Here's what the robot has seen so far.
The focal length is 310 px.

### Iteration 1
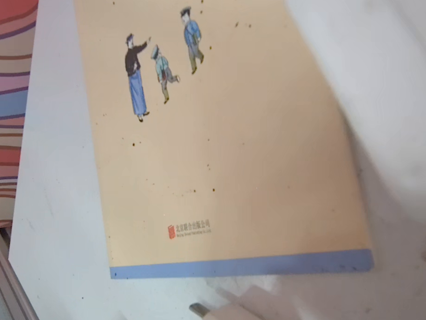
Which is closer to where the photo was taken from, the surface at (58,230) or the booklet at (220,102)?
The booklet at (220,102).
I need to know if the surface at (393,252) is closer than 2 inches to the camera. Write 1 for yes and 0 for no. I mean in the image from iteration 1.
0

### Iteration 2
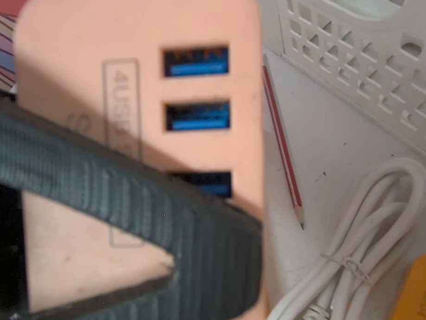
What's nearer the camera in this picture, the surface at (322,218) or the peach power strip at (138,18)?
The peach power strip at (138,18).
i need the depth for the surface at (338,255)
8.7 inches.
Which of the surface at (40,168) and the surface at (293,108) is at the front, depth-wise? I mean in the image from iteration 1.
The surface at (293,108).
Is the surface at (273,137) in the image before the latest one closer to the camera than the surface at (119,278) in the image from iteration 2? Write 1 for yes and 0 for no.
0
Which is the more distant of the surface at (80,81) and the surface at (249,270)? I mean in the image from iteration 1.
The surface at (80,81).
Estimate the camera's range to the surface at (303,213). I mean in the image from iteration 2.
10.6 inches.
